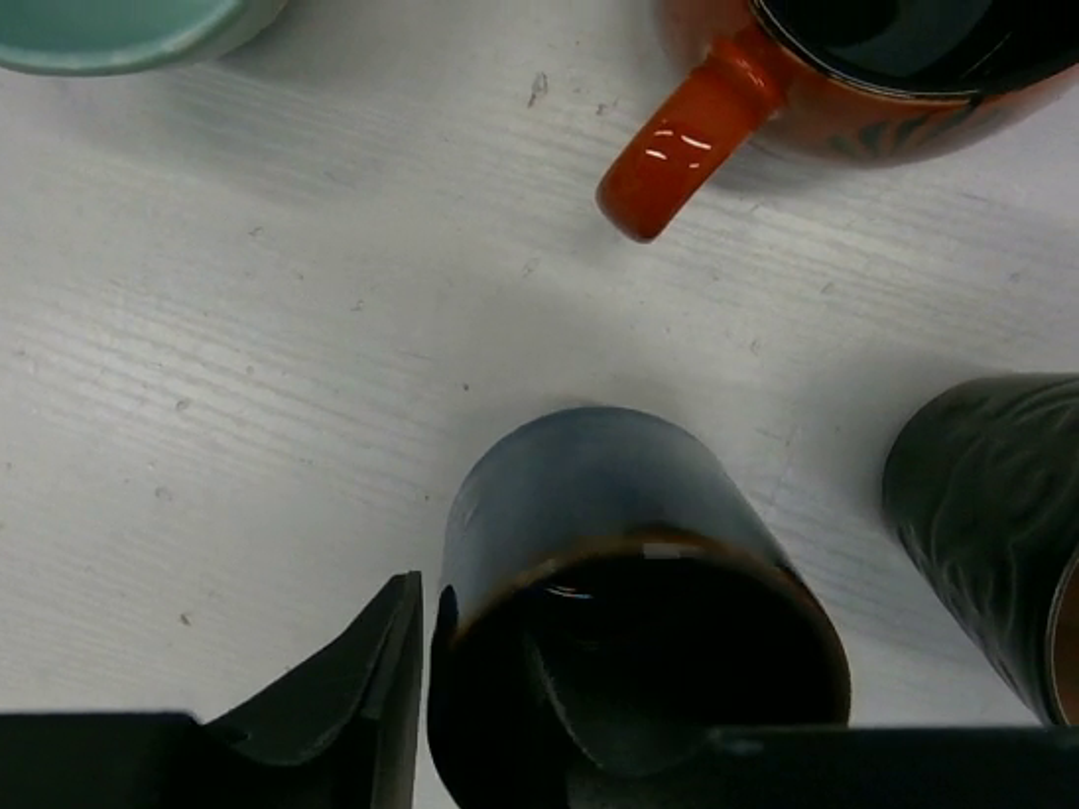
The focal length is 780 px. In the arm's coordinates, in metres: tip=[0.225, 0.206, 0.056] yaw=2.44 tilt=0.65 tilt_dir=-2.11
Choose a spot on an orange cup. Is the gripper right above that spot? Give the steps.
Orange cup: pixel (896, 93)
Going straight down, the gripper lands at: (482, 512)
Error right in the picture ≈ 0.066 m
Error up in the picture ≈ 0.082 m
Picture right, in the arm's axes = (cos(yaw), sin(yaw)) = (cos(2.44), sin(2.44)) = (-0.764, 0.645)
Picture up, in the arm's axes = (-sin(yaw), cos(yaw)) = (-0.645, -0.764)
Move = error right * picture right + error up * picture up = 0.066 * (-0.764, 0.645) + 0.082 * (-0.645, -0.764) = (-0.103, -0.020) m
Goal = tip + move = (0.225, 0.206) + (-0.103, -0.020) = (0.122, 0.186) m
Length of the move = sqrt((-0.103)^2 + (-0.020)^2) = 0.105 m
Lined up (within 0.02 m)? 0.105 >= 0.02, so no
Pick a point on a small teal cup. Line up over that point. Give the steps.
Small teal cup: pixel (48, 38)
Going straight down, the gripper lands at: (482, 512)
Error right in the picture ≈ -0.068 m
Error up in the picture ≈ 0.096 m
Picture right, in the arm's axes = (cos(yaw), sin(yaw)) = (cos(2.44), sin(2.44)) = (-0.764, 0.645)
Picture up, in the arm's axes = (-sin(yaw), cos(yaw)) = (-0.645, -0.764)
Move = error right * picture right + error up * picture up = -0.068 * (-0.764, 0.645) + 0.096 * (-0.645, -0.764) = (-0.010, -0.117) m
Goal = tip + move = (0.225, 0.206) + (-0.010, -0.117) = (0.215, 0.089) m
Length of the move = sqrt((-0.010)^2 + (-0.117)^2) = 0.117 m
Lined up before the move (within 0.02 m)? 0.117 >= 0.02, so no
